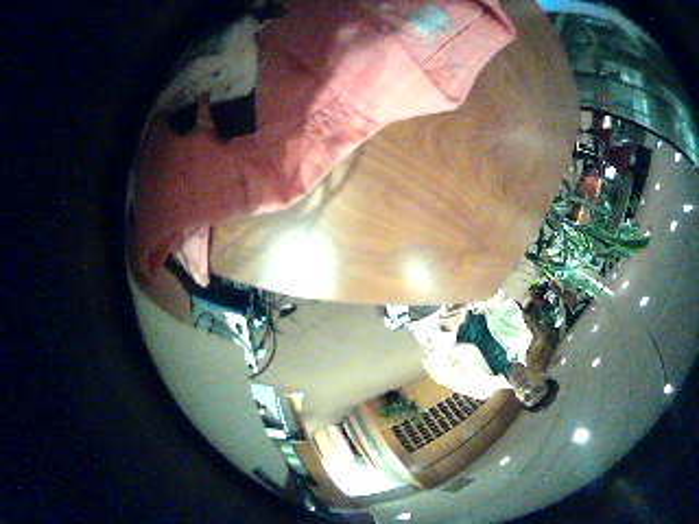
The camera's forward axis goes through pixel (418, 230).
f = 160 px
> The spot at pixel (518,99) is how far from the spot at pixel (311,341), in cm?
181.4 cm
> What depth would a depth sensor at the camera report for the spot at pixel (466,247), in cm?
20.6 cm
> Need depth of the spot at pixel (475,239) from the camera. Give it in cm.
20.7 cm
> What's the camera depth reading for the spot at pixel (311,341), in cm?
108.5 cm
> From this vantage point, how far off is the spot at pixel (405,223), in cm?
14.1 cm
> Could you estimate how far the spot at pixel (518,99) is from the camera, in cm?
14.2 cm
